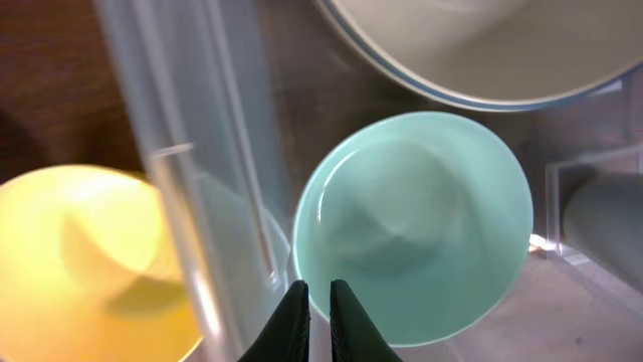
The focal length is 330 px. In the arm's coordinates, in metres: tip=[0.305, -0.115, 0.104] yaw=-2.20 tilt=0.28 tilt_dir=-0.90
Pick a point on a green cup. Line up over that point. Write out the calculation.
Green cup: at (414, 216)
Going straight down, the gripper lands at: (307, 207)
Error right in the image ≈ 0.070 m
Error up in the image ≈ -0.011 m
Image right, in the arm's axes = (cos(yaw), sin(yaw)) = (cos(-2.20), sin(-2.20)) = (-0.589, -0.808)
Image up, in the arm's axes = (-sin(yaw), cos(yaw)) = (0.808, -0.589)
Move = error right × image right + error up × image up = 0.070 × (-0.589, -0.808) + (-0.011) × (0.808, -0.589) = (-0.050, -0.050) m
New position = tip + move = (0.305, -0.115) + (-0.050, -0.050) = (0.255, -0.165) m
Distance to move = √((-0.050)² + (-0.050)²) = 0.071 m
Already lined up (within 0.02 m)? 0.071 ≥ 0.02, so no
